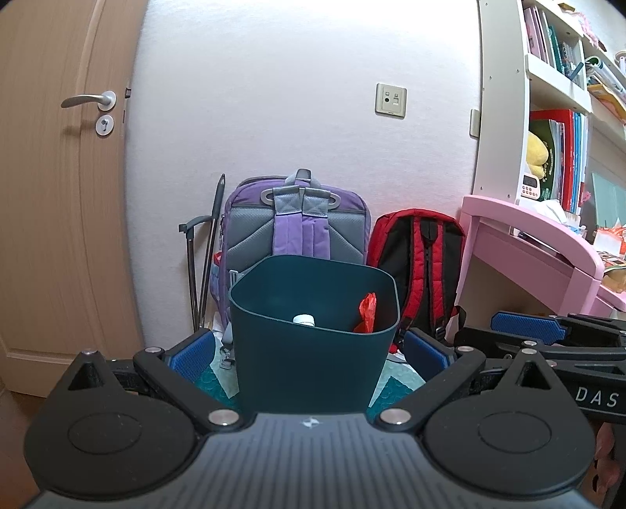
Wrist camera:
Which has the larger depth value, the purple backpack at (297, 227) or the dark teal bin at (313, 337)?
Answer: The purple backpack.
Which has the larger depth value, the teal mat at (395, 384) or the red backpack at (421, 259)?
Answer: The red backpack.
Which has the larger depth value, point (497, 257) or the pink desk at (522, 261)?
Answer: Point (497, 257).
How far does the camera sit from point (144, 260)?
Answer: Approximately 80 cm.
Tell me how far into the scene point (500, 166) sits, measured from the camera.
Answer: Approximately 63 cm.
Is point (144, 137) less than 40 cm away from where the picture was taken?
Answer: No.
